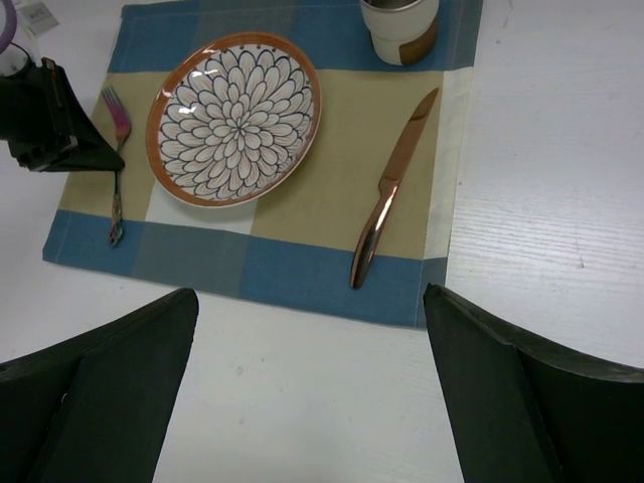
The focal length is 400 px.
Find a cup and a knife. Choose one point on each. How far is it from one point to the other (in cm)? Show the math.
Cup: pixel (397, 22), depth ≈ 35.6 cm
Knife: pixel (391, 192), depth ≈ 38.3 cm
Gap across the image ≈ 15.1 cm
Depth gap = 38.3 - 35.6 = 2.7 cm
Distance = √(gap across the image² + depth gap²) = √(15.1² + 2.7²) = 15.3 cm
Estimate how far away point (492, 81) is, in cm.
38.4
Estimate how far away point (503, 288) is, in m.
0.34
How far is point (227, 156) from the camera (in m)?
0.44
